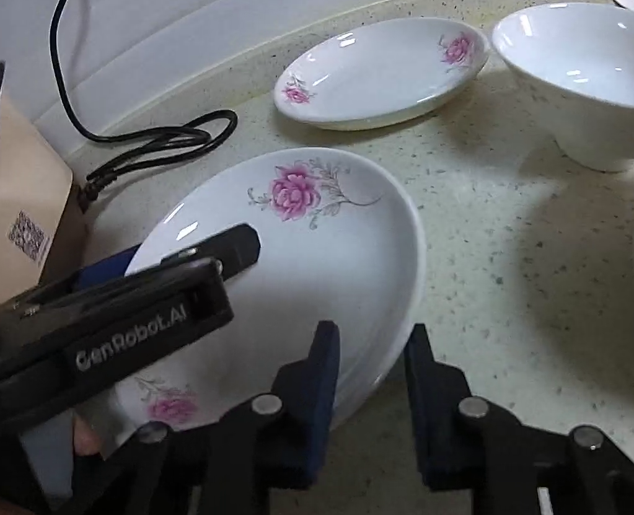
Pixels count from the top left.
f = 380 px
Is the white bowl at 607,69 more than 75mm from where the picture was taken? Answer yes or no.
Yes.
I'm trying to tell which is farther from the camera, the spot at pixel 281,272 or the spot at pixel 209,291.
The spot at pixel 281,272, I'd say.
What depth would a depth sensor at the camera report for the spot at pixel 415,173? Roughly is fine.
Depth: 185mm.
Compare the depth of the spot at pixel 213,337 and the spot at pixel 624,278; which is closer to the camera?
The spot at pixel 624,278 is nearer the lens.
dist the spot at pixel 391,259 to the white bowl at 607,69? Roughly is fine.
About 159mm, straight-line.
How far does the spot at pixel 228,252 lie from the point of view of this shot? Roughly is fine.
Somewhere near 153mm.
